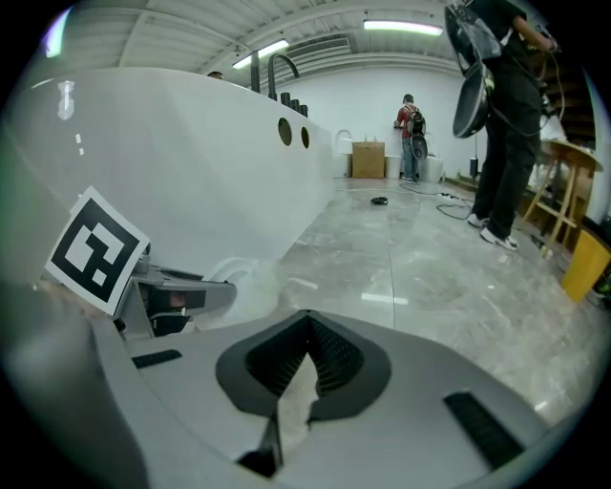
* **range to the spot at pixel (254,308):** 0.177 m.
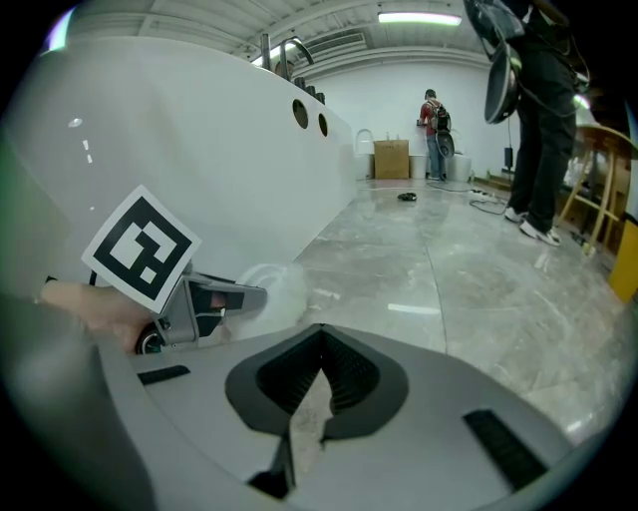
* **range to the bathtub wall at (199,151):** 0.179 m.
